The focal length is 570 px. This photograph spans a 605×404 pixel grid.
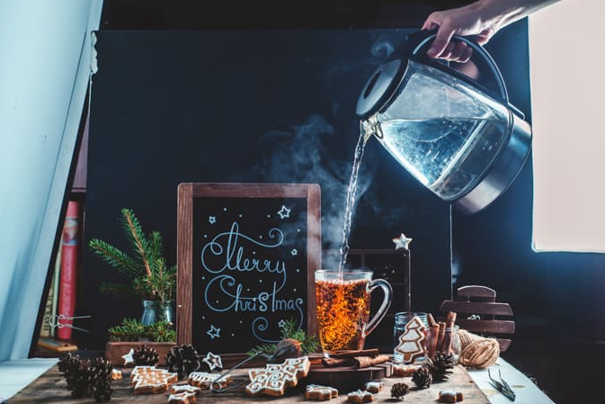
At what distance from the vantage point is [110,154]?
5.25 feet

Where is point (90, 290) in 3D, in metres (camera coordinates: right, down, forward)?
(-0.59, 0.25, 1.58)

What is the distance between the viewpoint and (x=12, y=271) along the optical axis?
1.36 metres

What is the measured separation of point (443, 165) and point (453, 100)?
0.12 m

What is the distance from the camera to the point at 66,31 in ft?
4.95

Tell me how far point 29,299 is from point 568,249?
168 centimetres

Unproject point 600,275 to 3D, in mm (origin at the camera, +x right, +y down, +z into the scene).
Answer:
(1150, 285, 2208)

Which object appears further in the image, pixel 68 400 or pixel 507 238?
pixel 507 238

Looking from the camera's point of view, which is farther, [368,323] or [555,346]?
[555,346]

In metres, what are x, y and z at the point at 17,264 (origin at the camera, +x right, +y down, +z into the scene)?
(-0.70, 0.15, 1.39)

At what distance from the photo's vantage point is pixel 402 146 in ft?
3.74

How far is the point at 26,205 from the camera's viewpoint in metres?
1.40

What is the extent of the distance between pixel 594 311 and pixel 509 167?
1488 millimetres

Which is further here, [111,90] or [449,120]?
[111,90]

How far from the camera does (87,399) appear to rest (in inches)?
37.6

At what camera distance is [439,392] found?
3.19 ft

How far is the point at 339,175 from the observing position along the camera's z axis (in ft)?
5.26

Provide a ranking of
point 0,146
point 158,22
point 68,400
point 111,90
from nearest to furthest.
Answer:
point 68,400, point 0,146, point 111,90, point 158,22

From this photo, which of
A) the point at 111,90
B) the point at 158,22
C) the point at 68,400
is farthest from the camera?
the point at 158,22

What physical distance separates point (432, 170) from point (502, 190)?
14 centimetres

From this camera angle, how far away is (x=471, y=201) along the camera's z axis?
1084 mm

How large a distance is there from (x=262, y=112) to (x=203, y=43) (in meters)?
0.26

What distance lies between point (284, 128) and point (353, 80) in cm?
24
